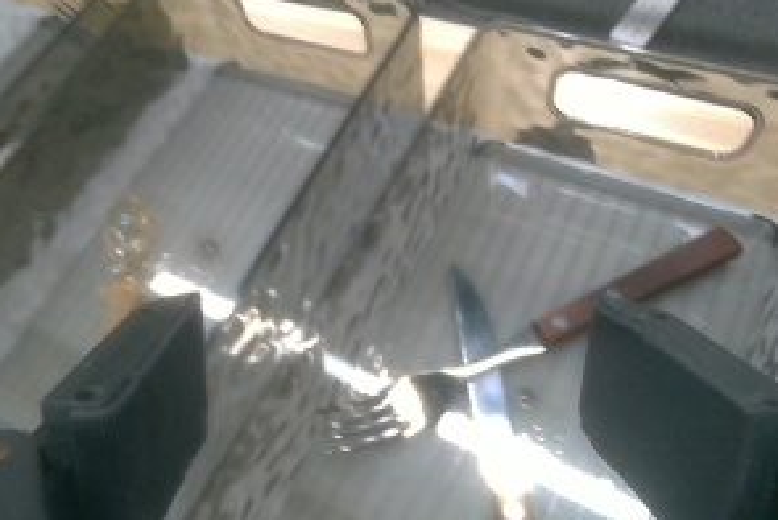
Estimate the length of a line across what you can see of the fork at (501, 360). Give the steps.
Actual size ≈ 20.8 cm
Edge pixels: (326, 440), (739, 252)
Size in the image = √((739 − 326)² + (440 − 252)²) = 454 px
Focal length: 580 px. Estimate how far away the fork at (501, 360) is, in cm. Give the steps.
Depth = focal length × actual size ÷ size in the image = 580 × 20.8 ÷ 454 = 26.6 cm
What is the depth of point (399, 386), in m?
0.263
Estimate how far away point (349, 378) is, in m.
0.270
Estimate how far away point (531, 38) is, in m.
0.248
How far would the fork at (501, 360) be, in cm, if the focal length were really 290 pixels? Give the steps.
Depth = focal length × actual size ÷ size in the image = 290 × 20.8 ÷ 454 = 13.3 cm
